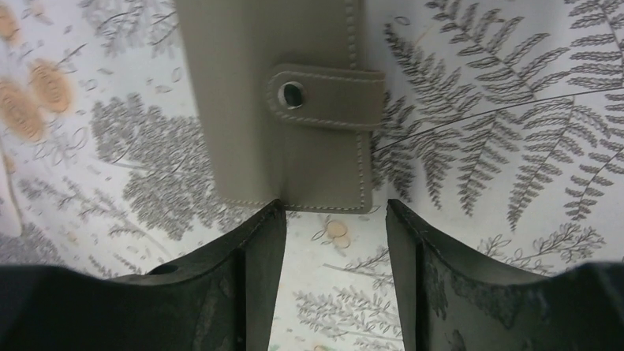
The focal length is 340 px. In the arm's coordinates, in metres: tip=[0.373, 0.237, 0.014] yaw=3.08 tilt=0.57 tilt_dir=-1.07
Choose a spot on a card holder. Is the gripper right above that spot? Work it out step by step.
Card holder: at (289, 98)
Where the gripper would land: (335, 207)
Gap right in the image: about -0.014 m
Gap up in the image: about 0.049 m
Image right, in the arm's axes = (cos(yaw), sin(yaw)) = (cos(3.08), sin(3.08)) = (-0.998, 0.062)
Image up, in the arm's axes = (-sin(yaw), cos(yaw)) = (-0.062, -0.998)
Move = gap right * image right + gap up * image up = -0.014 * (-0.998, 0.062) + 0.049 * (-0.062, -0.998) = (0.011, -0.050) m
Target = tip + move = (0.373, 0.237) + (0.011, -0.050) = (0.384, 0.187) m
Length of the move = sqrt(0.011^2 + (-0.050)^2) = 0.051 m
Lined up (within 0.02 m)? 0.051 >= 0.02, so no
